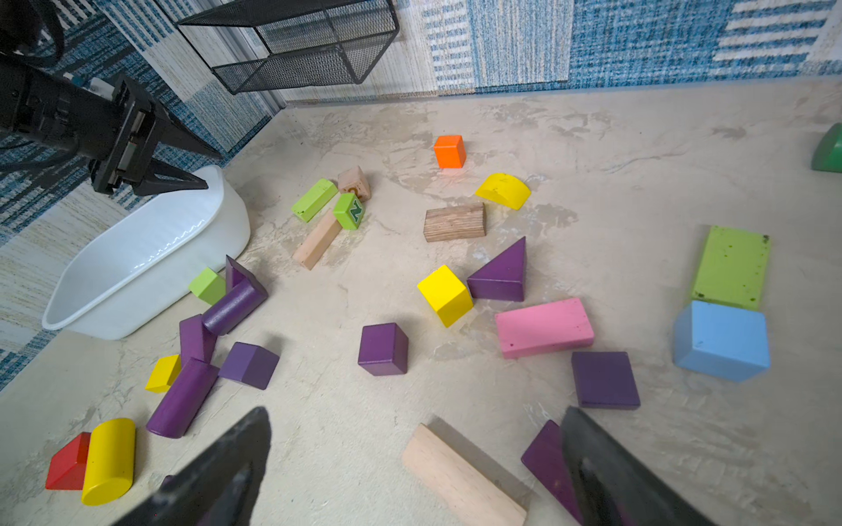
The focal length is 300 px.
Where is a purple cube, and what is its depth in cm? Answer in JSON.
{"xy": [384, 344], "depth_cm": 22.5}
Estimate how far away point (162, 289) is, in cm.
36.3
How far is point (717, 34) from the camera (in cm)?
30.1
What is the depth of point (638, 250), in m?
0.23
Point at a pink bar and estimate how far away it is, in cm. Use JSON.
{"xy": [539, 329], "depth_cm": 20.8}
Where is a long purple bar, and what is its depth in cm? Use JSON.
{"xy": [173, 415], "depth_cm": 26.1}
